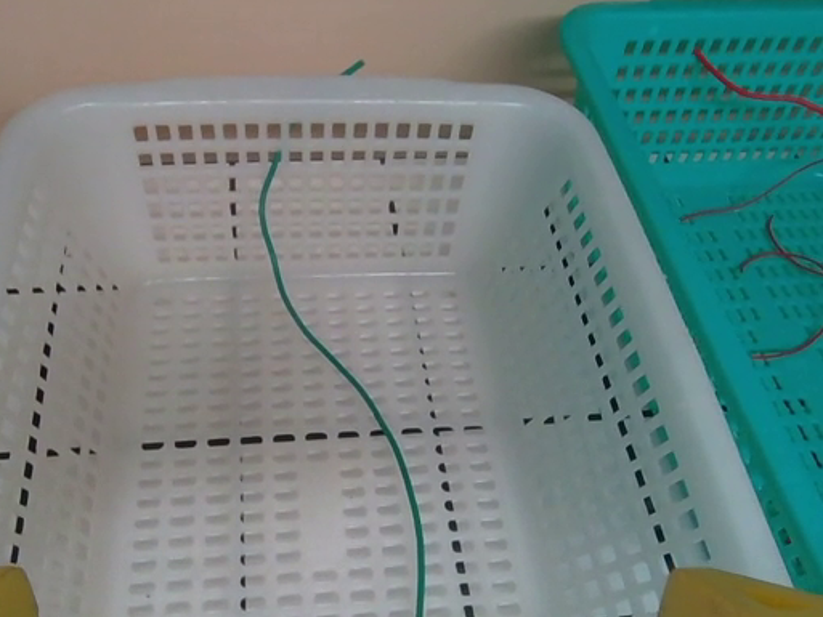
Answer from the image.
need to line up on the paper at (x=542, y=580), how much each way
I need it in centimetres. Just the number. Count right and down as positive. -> Paper not visible
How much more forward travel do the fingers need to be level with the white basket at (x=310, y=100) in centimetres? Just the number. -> 24.9
